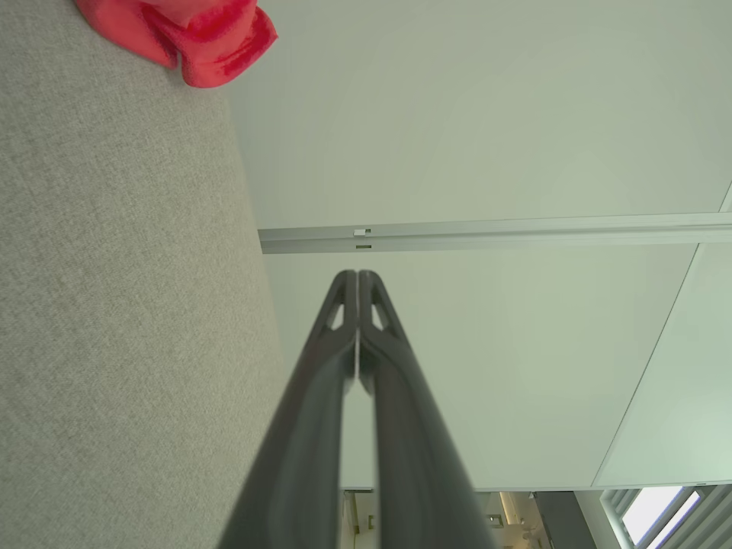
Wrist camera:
Prompt: which one is more distant the surface at (556, 352) or the surface at (568, 151)
Response: surface at (556, 352)

Prompt: what depth is the surface at (436, 219) at
(Unit: cm) Just the number.
Response: 77.6

Prompt: camera to the surface at (569, 229) distance pls
(Unit: cm) Just the number.
Response: 79.0

Prompt: The surface at (556, 352) to the surface at (374, 85), how far, in cm? Just the number.
Response: 75.6

Prompt: What's the z-distance of the surface at (54, 364) from the camera, in cm? Just the number.
Response: 15.9

